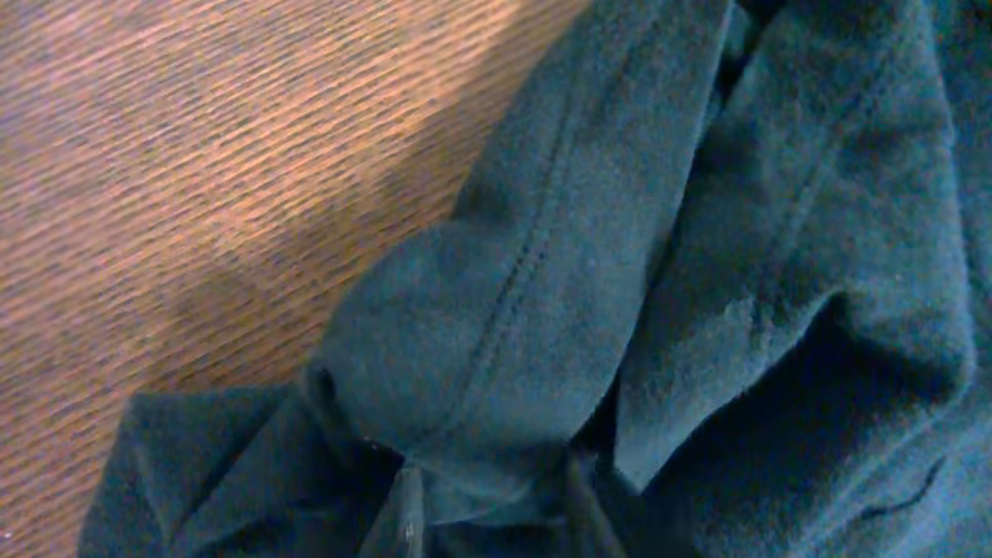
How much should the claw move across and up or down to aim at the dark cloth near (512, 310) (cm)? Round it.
0 centimeters right / 3 centimeters up

